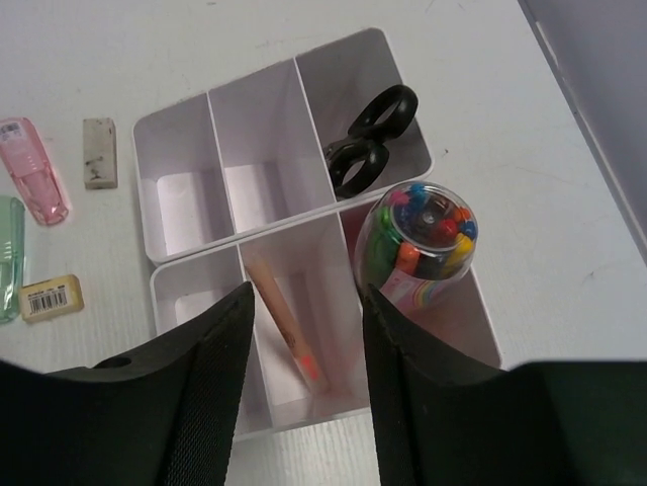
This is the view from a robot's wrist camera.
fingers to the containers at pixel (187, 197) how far 7.4 inches
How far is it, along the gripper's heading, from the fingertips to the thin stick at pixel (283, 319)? 1.1 inches
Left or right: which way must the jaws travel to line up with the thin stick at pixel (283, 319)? left
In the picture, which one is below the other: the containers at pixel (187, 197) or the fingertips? the fingertips
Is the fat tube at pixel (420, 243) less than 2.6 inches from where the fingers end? yes
